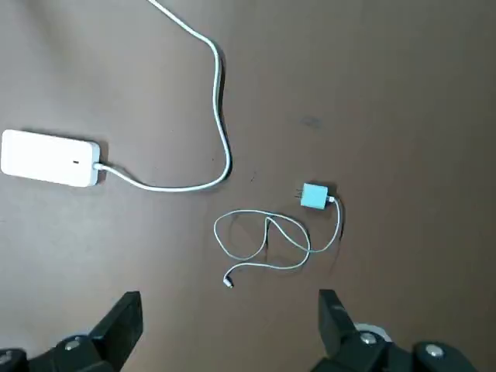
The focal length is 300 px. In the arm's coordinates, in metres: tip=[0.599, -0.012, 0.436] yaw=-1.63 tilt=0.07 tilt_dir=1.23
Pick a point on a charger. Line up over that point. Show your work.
Charger: pixel (315, 197)
Spot straight below the gripper: (259, 193)
Gap right in the image ≈ 0.103 m
Gap up in the image ≈ -0.005 m
Image right, in the arm's axes = (cos(yaw), sin(yaw)) = (cos(-1.63), sin(-1.63)) = (-0.059, -0.998)
Image up, in the arm's axes = (-sin(yaw), cos(yaw)) = (0.998, -0.059)
Move = gap right × image right + gap up × image up = 0.103 × (-0.059, -0.998) + (-0.005) × (0.998, -0.059) = (-0.011, -0.102) m
Goal = tip + move = (0.599, -0.012) + (-0.011, -0.102) = (0.588, -0.114) m
Length of the move = √((-0.011)² + (-0.102)²) = 0.103 m
Already lined up (within 0.02 m)? 0.103 ≥ 0.02, so no
